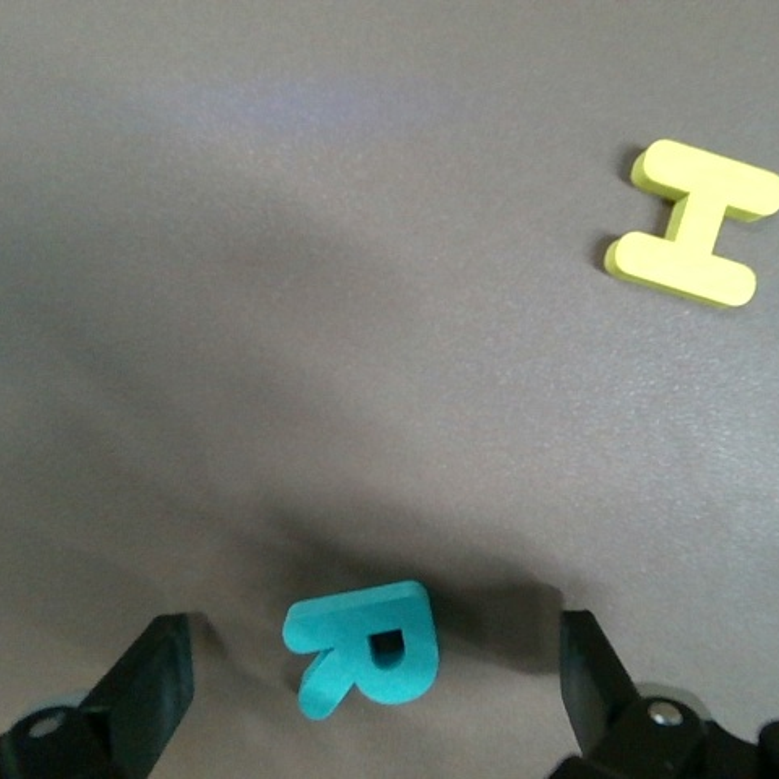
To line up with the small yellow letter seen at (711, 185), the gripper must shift right.
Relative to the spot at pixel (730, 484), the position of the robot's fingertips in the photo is lower.
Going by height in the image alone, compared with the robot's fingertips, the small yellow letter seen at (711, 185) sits higher.
